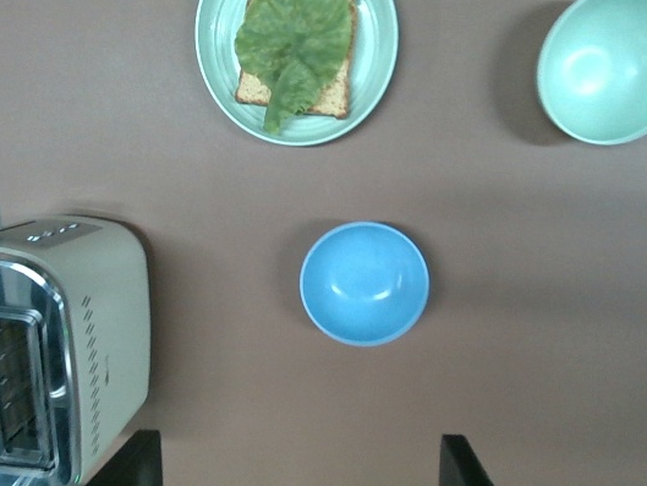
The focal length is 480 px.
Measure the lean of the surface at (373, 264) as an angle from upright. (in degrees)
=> 83
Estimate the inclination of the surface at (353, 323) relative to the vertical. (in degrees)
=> 53
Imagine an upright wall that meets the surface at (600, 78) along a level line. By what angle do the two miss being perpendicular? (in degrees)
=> 6
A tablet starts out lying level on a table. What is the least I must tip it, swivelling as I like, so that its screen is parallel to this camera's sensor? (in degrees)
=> 13
